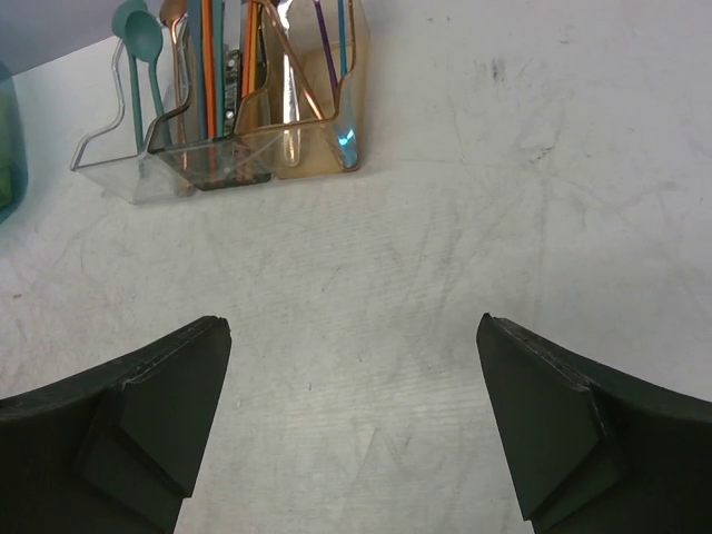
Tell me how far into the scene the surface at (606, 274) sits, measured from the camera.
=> 0.262 m
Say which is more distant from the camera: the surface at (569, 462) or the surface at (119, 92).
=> the surface at (119, 92)
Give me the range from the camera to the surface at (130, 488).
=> 0.086 m
